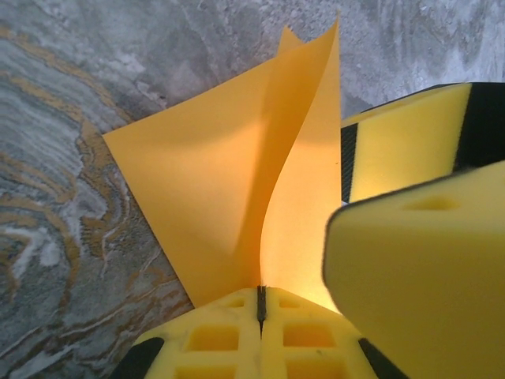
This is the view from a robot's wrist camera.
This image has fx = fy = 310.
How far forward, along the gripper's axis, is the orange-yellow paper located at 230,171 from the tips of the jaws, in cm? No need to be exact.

1 centimetre.

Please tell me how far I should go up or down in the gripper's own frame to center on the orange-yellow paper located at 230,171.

Shift 3.9 cm up.

